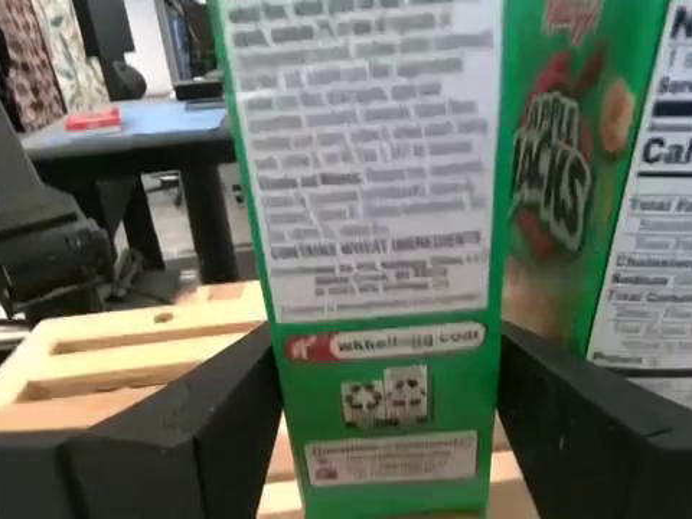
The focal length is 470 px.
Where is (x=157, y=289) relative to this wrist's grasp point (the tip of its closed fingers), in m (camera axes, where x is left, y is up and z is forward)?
(0.232, -0.016, 0.436)

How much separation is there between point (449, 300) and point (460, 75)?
0.036 meters

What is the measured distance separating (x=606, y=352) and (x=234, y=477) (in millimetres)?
72

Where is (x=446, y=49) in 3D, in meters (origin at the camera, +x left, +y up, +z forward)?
(-0.014, 0.029, 0.064)

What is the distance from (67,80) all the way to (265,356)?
5184 millimetres

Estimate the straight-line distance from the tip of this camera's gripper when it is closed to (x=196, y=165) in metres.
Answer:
0.713

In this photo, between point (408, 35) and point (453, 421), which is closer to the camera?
point (408, 35)

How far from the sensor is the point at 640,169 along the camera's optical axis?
75mm

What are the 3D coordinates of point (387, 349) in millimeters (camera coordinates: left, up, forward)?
(-7, -16, 84)

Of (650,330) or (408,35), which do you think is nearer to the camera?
(408,35)

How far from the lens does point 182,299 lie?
0.537 m

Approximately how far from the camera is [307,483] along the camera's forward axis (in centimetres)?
9.6

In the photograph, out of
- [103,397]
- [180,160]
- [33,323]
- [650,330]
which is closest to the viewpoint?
[650,330]

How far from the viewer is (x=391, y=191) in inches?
2.88

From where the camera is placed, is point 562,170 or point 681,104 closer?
point 681,104

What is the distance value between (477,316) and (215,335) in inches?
5.26

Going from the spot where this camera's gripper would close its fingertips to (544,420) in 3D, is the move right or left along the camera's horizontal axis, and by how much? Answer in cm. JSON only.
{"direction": "right", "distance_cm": 2.4}

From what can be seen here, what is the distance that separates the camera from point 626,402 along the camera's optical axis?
0.066m

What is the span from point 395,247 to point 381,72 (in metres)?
0.027

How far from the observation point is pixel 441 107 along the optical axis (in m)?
0.069

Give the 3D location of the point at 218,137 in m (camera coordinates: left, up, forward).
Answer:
(0.204, 0.195, 0.743)

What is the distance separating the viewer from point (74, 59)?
4.353 metres

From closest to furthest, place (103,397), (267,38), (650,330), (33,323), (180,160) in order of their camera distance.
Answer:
(267,38), (650,330), (103,397), (33,323), (180,160)

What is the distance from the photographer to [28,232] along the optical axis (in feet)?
1.226

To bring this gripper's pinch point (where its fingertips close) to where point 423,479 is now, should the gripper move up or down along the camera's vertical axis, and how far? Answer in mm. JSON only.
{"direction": "down", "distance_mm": 27}

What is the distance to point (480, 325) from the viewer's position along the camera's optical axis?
83 millimetres

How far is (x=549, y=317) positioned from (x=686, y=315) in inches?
0.97
